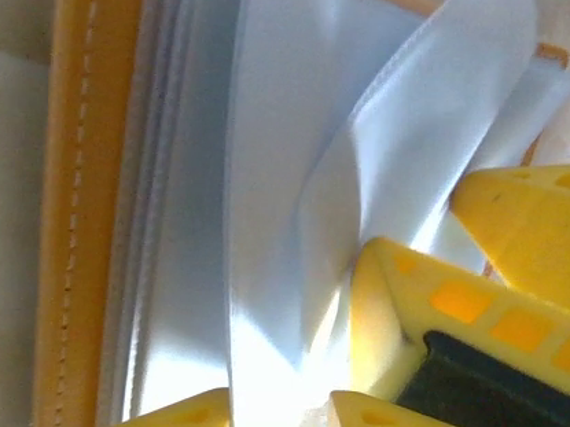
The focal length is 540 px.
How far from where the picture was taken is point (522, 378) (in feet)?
0.264

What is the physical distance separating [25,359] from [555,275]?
12.5 cm

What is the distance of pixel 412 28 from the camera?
0.104 metres

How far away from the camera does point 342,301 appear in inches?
4.91

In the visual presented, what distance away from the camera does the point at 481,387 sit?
81mm

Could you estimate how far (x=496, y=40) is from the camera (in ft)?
0.416

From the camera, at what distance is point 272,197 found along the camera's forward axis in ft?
0.311

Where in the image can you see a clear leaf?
[264,161]

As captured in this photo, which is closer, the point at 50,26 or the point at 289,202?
the point at 50,26

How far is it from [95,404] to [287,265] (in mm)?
42

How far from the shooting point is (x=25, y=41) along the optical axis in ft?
0.222

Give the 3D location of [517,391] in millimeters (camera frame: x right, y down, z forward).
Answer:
(34, 26, 78)

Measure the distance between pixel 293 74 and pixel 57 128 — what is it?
3.8cm

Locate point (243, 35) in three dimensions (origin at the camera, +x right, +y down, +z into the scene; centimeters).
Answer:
(-0.6, -2.6, 7.8)

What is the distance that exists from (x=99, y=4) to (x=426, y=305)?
0.072 meters

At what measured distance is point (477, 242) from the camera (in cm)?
15.2

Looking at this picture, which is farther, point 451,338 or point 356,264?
point 356,264

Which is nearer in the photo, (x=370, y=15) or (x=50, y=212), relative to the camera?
(x=50, y=212)
